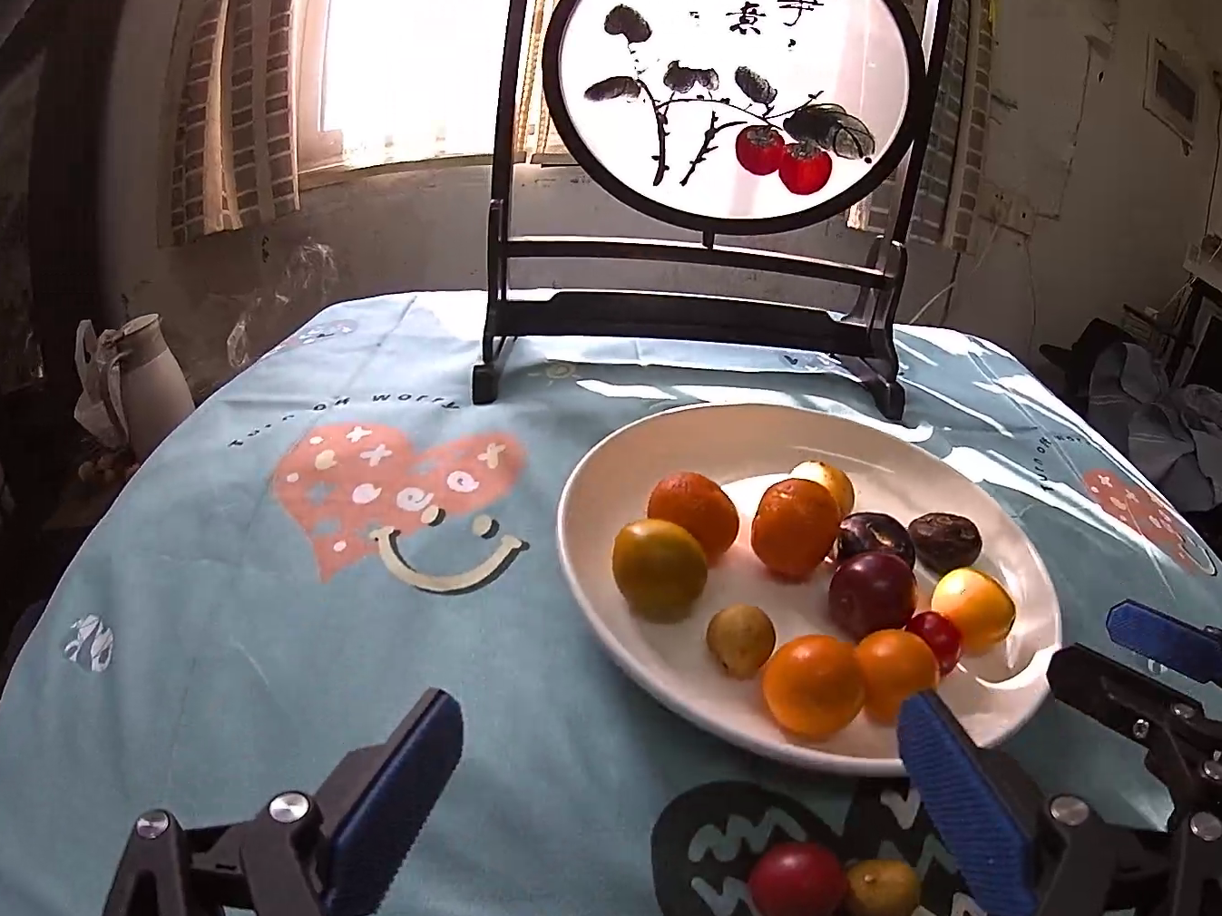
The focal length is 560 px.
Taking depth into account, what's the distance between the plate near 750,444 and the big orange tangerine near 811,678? About 19.7 centimetres, straight-line.
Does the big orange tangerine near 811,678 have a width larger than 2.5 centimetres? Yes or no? yes
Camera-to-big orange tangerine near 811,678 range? I'd estimate 18.3 centimetres.
